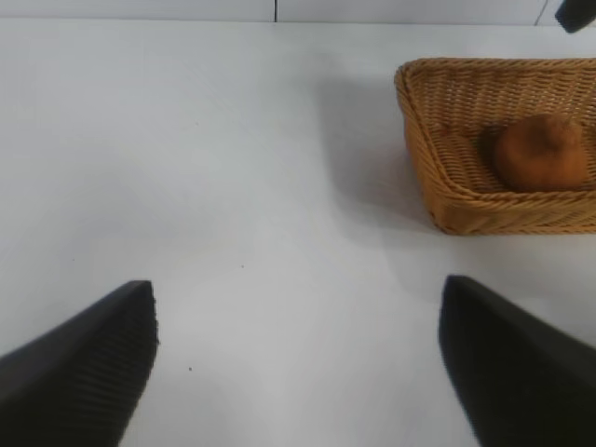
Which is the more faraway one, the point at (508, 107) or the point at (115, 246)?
point at (508, 107)
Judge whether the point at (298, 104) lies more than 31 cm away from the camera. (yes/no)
Yes
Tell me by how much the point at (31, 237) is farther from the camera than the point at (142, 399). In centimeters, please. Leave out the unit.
7.8
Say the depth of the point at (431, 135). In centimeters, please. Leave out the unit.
54.9
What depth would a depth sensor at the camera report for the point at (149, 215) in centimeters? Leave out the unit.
46.0
